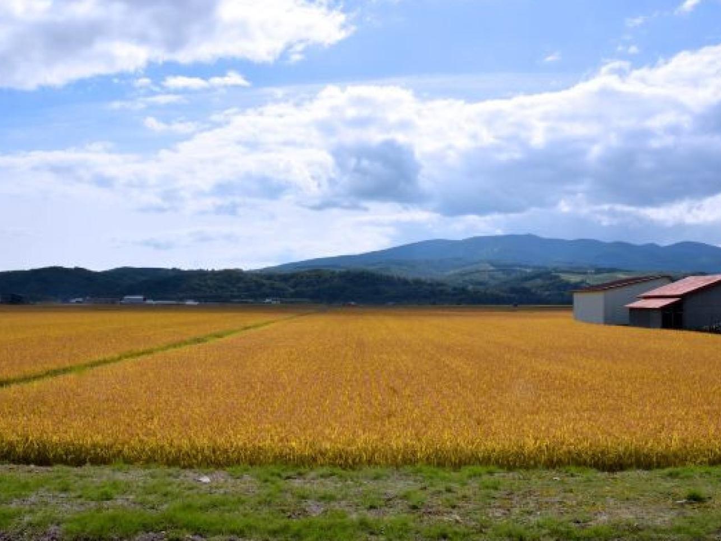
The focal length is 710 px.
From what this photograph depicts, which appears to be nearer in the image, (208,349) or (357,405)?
(357,405)

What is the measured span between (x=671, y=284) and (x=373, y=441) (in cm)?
6323

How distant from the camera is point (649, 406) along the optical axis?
16976 millimetres

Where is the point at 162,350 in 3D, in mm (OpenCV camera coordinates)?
(-10144, 4088, 35843)

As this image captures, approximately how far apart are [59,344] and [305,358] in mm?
15583

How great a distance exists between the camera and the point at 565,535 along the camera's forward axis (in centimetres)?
857

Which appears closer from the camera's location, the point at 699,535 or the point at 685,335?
the point at 699,535

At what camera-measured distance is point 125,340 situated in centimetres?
4100

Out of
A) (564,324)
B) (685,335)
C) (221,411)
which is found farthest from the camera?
(564,324)

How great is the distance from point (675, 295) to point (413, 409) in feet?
167

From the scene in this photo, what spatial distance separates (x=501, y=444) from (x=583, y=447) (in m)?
1.42

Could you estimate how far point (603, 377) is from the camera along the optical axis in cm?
2300

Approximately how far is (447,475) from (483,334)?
3969 cm

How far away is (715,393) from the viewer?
19.5 m

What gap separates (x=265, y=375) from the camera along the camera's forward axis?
76.4 feet

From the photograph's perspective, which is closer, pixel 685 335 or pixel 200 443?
pixel 200 443

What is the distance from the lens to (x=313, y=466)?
11.7 m

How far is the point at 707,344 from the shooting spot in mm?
39972

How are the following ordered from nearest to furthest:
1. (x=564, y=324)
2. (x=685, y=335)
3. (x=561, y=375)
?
(x=561, y=375) < (x=685, y=335) < (x=564, y=324)

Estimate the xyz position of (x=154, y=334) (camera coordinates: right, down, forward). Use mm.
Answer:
(-14000, 4354, 47555)

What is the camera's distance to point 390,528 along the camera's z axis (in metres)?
8.68

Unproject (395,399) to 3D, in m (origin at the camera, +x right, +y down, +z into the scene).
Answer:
(0.88, 3.31, 18.18)

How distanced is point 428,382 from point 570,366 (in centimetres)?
798
